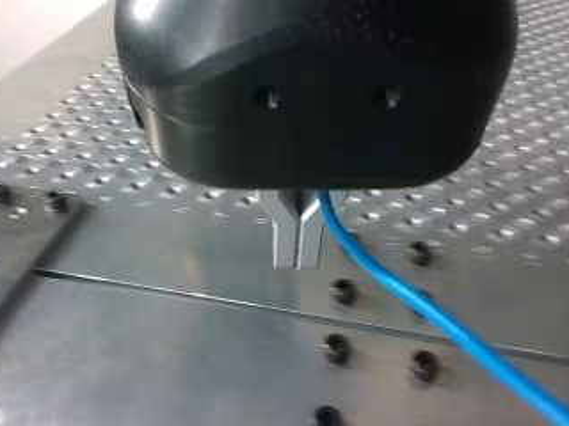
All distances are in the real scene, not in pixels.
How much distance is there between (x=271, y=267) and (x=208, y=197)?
60 millimetres

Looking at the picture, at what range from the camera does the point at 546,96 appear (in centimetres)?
37.1

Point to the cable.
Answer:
(427, 311)

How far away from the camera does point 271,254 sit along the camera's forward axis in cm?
23.9

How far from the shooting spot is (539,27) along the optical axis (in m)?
0.48

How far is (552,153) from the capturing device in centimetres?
31.2

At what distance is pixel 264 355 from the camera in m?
0.20

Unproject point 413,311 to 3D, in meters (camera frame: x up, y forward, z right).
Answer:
(-0.039, 0.215, 0.051)

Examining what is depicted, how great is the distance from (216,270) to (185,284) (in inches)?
0.58

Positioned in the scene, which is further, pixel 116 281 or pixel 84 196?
pixel 84 196

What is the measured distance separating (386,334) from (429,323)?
0.060 ft

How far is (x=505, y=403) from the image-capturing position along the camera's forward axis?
0.600 ft

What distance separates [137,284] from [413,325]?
0.11 m

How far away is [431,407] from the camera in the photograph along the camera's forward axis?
0.594ft

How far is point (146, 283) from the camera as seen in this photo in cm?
22.2

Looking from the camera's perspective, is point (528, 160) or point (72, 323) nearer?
point (72, 323)

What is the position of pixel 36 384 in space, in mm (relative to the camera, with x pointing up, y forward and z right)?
(-59, 182, -86)

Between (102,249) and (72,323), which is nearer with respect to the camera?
(72,323)
